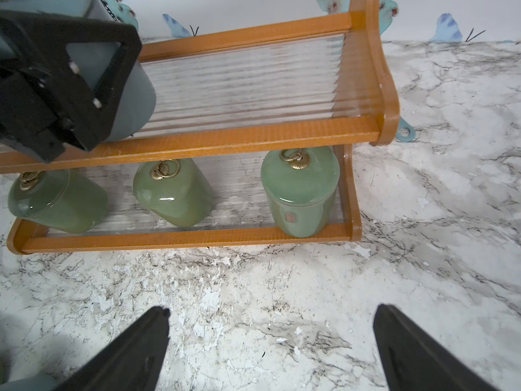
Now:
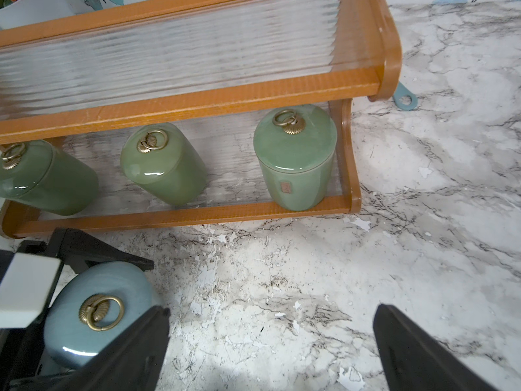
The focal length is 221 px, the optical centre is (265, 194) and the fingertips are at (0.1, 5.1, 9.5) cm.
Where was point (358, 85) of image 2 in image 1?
[360, 133]
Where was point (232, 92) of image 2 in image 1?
[244, 133]
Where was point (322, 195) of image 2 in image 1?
[325, 223]
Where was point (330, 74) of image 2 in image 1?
[334, 121]
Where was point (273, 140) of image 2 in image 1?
[280, 172]
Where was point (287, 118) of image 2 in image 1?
[293, 153]
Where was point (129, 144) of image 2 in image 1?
[142, 169]
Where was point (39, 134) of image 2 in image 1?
[63, 165]
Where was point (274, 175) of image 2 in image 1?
[280, 206]
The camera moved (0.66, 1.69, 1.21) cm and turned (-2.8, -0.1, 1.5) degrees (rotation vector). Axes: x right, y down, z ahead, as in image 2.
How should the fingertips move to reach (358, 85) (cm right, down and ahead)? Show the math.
Match in image 1: (360, 133)
Lens distortion: small, but non-square pixels can throw off triangulation
Estimated depth ≈ 15.1 cm
Right of the camera ≈ 6.4 cm
Down from the camera ≈ -7.0 cm
Offset = (right, down, depth) - fingertips = (6.4, -7.0, 15.1) - (0.1, 5.1, 9.5) = (6.3, -12.1, 5.6) cm
Is that point where the fingertips would close? no
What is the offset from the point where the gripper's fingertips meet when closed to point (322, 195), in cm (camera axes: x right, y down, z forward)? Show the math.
Match in image 1: (325, 223)
Lens distortion: small, but non-square pixels can throw off triangulation
Estimated depth ≈ 25.4 cm
Right of the camera = (x - centre x) × depth / focal length = (322 - 265) × 25.4 / 221 = 6.6 cm
Down from the camera = (y - centre y) × depth / focal length = (195 - 194) × 25.4 / 221 = 0.1 cm
Offset = (right, down, depth) - fingertips = (6.6, 0.1, 25.4) - (0.1, 5.1, 9.5) = (6.5, -5.0, 15.9) cm
Is that point where the fingertips would close? no
